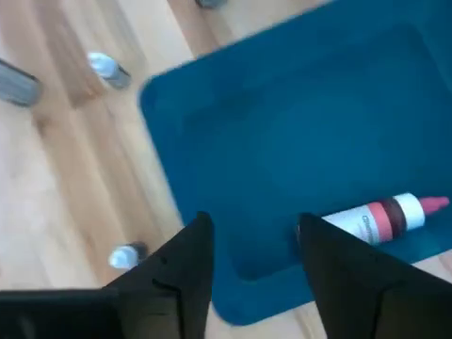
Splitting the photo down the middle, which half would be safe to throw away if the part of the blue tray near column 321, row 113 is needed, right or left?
left
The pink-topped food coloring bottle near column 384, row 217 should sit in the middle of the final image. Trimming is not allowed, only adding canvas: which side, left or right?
right
